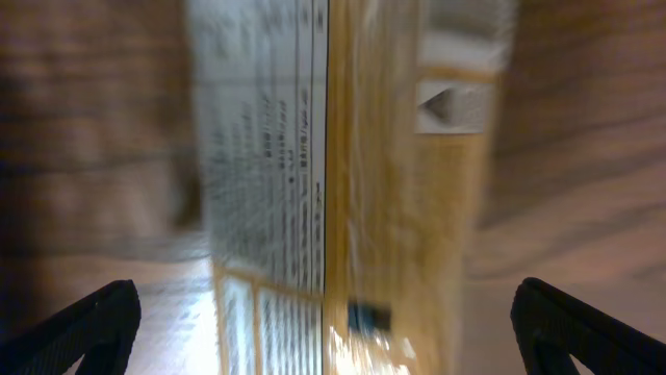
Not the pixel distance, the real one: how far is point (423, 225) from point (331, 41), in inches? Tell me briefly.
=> In the real scene, point (423, 225) and point (331, 41) are separated by 1.8 in, point to point.
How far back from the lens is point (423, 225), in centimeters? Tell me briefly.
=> The distance between the lens and point (423, 225) is 7.9 cm.
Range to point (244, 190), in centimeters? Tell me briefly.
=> The distance between the lens and point (244, 190) is 8.4 cm.
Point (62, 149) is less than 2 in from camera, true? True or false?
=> False.
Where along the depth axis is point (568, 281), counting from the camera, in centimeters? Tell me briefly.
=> Point (568, 281) is at a depth of 12.7 cm.
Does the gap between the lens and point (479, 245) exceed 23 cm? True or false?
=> False.
